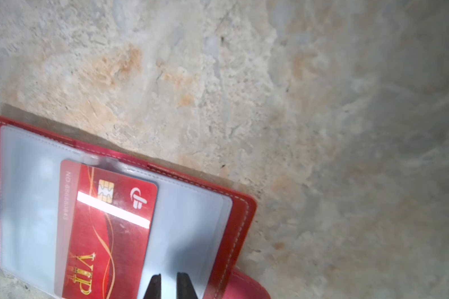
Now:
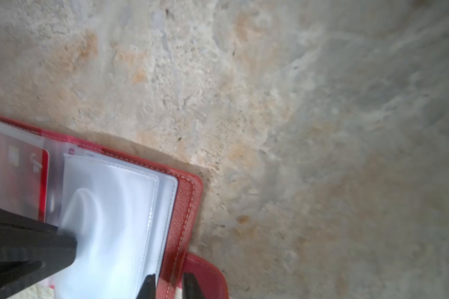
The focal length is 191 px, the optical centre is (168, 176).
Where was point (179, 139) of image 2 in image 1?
[223, 166]
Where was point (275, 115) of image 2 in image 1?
[321, 153]
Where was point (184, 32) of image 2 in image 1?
[239, 63]
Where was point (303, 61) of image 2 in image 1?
[353, 107]
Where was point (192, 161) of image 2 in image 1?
[233, 188]
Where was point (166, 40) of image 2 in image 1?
[219, 67]
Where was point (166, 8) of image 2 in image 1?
[222, 35]
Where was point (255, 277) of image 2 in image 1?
[285, 298]
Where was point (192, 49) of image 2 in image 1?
[245, 80]
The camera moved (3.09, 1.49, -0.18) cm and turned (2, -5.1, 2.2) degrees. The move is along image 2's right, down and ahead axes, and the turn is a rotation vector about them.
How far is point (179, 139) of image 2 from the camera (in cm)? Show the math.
Same point in image 1: (223, 166)
Lens distortion: small
With the camera's turn undone = (223, 166) rotated by (-2, 5.1, -2.2) degrees = (242, 170)
Disparity in x = 242 - 179 = 63 px
Pixels from centre = 242 - 168 = 74 px
Depth = (focal length * move right - pixels from centre * move ahead) / disparity = (191 * 3.09 - 74 * (-0.18)) / 63 = (590.19 - (-13.32)) / 63 = 603.51 / 63 = 9.6 cm
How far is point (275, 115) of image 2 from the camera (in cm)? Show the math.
Same point in image 1: (321, 153)
Lens distortion: small
With the camera's turn undone = (321, 153) rotated by (-2, 5.1, -2.2) degrees = (349, 152)
Disparity in x = 349 - 275 = 74 px
Pixels from centre = 349 - 168 = 181 px
Depth = (focal length * move right - pixels from centre * move ahead) / disparity = (191 * 3.09 - 181 * (-0.18)) / 74 = (590.19 - (-32.58)) / 74 = 622.77 / 74 = 8.4 cm
